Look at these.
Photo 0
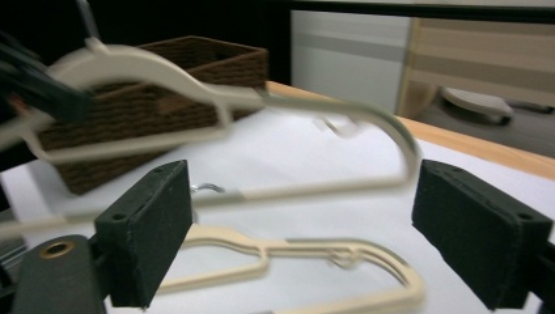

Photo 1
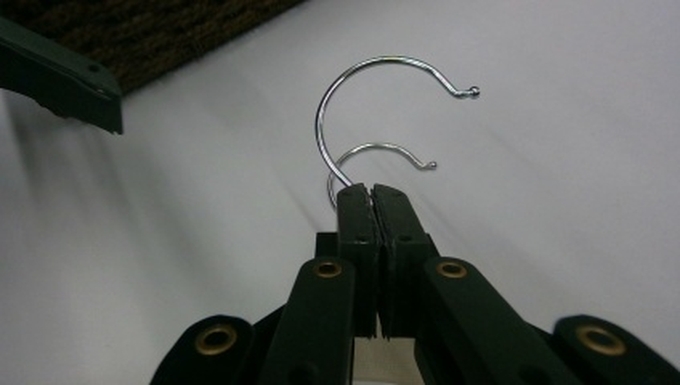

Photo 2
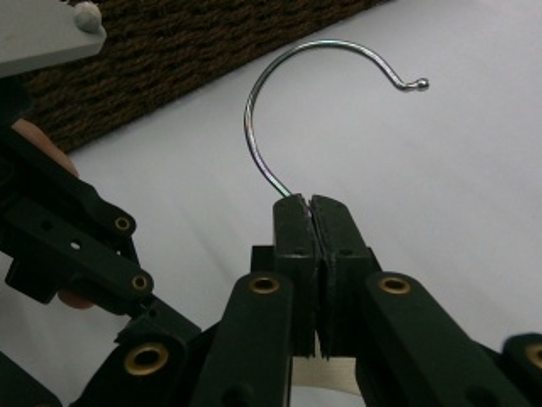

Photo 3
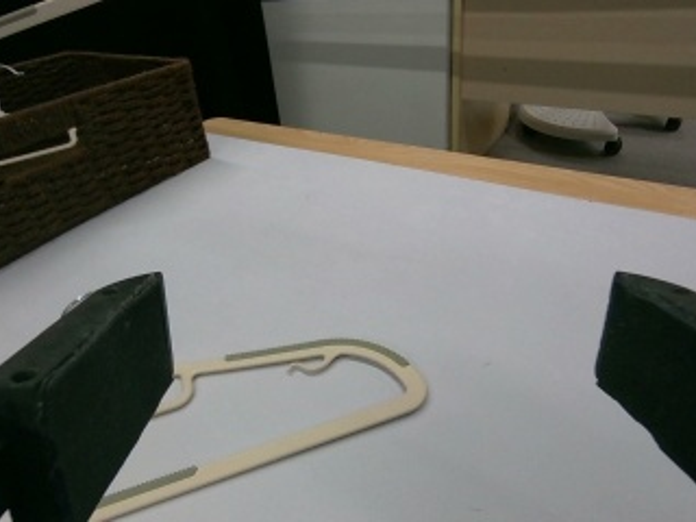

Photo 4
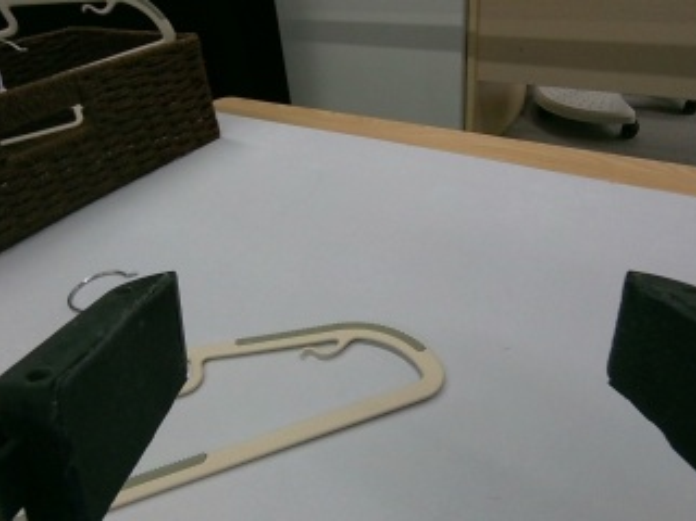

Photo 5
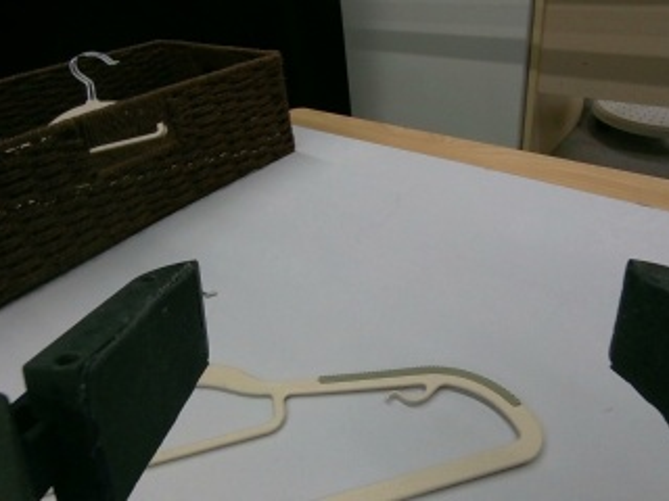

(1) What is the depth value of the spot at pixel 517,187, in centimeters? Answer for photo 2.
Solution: Estimated at 20.3 cm.
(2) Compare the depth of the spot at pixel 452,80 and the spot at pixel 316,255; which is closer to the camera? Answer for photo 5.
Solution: The spot at pixel 316,255 is nearer.
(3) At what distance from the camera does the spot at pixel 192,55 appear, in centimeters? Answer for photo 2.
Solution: Estimated at 24.6 cm.
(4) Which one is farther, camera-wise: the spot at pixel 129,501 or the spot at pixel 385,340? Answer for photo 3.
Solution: I think the spot at pixel 385,340.
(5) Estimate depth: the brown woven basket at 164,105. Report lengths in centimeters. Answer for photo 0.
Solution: It's roughly 43.3 cm from the lens.
